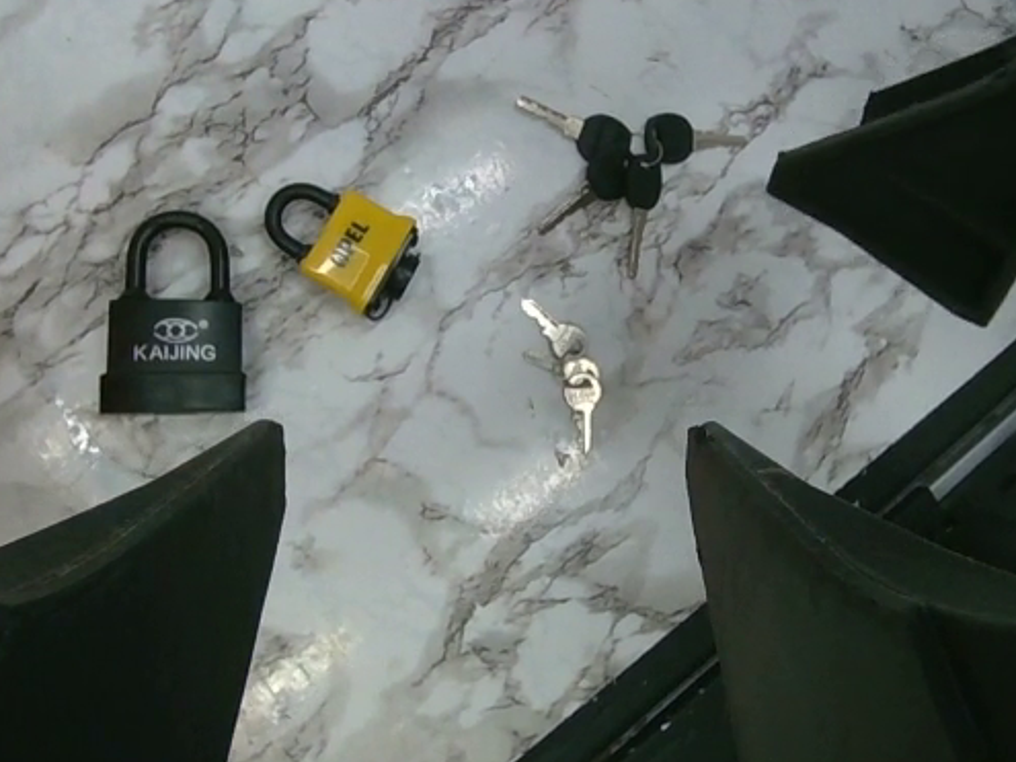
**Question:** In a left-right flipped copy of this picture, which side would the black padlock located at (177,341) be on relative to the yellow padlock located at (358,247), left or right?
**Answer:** Right.

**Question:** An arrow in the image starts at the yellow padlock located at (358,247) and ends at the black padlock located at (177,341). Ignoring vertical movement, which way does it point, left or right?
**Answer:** Left.

